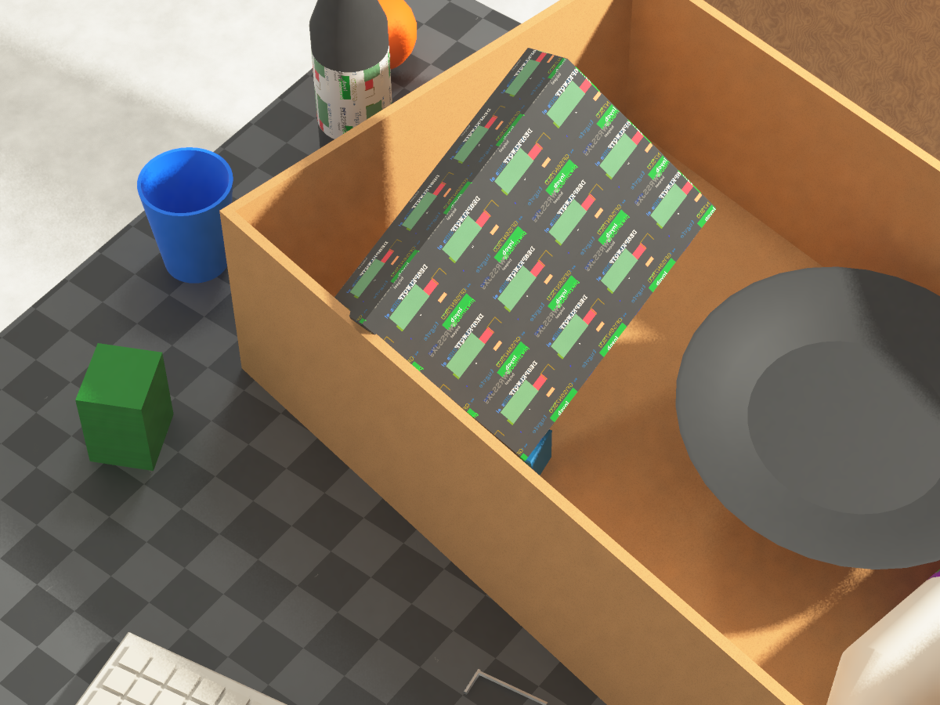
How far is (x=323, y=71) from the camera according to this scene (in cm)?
169.8

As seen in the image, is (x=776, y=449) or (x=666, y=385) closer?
(x=776, y=449)

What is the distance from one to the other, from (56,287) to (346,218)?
0.249 meters

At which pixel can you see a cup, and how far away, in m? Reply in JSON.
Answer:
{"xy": [187, 193], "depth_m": 1.705}

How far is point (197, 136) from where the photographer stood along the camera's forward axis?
114.77 inches

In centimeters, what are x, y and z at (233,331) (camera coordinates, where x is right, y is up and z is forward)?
(-17.9, 1.6, 167.5)

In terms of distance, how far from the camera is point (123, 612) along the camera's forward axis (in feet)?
4.968

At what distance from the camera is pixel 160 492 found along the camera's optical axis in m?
1.579

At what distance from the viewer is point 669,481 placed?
5.172 feet

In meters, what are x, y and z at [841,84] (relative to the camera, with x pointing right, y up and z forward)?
(0.374, 0.270, 2.227)

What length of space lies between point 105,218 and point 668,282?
128.8 centimetres

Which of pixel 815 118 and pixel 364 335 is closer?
pixel 364 335

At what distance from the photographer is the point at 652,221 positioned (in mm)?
1528

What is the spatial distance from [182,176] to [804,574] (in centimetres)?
56.0

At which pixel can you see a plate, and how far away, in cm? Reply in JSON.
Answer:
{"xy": [822, 414], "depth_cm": 152.4}

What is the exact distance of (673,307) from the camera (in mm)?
1682

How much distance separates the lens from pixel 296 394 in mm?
1595

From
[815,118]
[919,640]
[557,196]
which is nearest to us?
[919,640]

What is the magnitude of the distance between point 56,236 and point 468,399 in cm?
142.0
